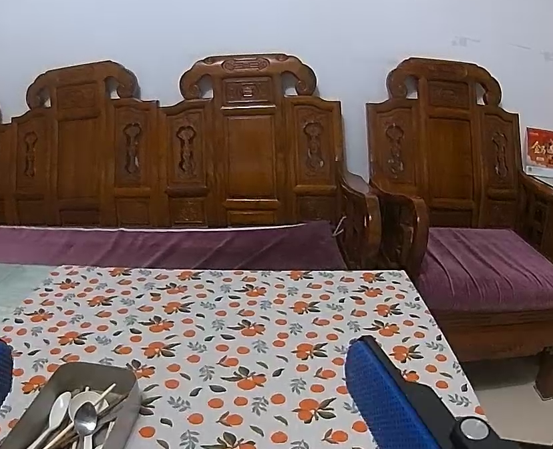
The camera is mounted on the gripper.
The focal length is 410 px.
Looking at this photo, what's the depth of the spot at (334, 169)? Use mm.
Estimated at 1544 millimetres.
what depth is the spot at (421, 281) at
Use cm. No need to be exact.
It's 107 centimetres away.
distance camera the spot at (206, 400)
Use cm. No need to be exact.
Approximately 54 centimetres.
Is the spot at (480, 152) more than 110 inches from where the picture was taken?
Nope
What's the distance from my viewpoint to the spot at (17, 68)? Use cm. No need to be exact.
It's about 149 centimetres away.
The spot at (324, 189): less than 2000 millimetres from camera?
Yep
